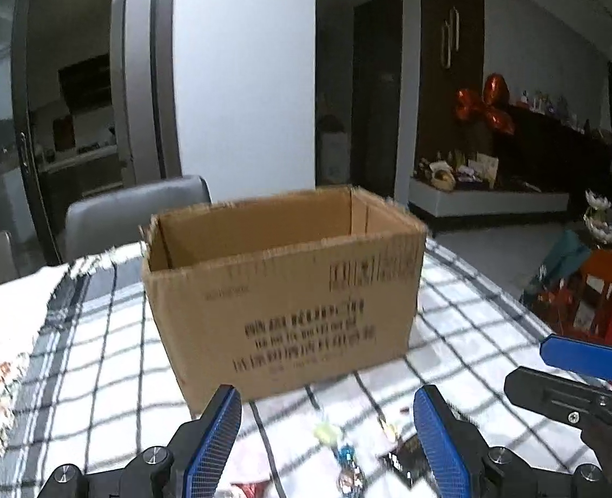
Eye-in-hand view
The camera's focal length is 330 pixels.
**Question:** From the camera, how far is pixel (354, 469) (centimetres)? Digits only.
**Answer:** 21.7

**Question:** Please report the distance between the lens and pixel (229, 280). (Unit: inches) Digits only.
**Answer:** 9.0

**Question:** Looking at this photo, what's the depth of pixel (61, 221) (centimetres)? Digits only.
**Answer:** 282.2

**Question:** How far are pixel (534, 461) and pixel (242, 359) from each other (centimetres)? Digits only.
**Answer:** 28.1

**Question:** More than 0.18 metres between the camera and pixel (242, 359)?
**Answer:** Yes

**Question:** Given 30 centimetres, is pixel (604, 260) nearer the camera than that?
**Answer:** No

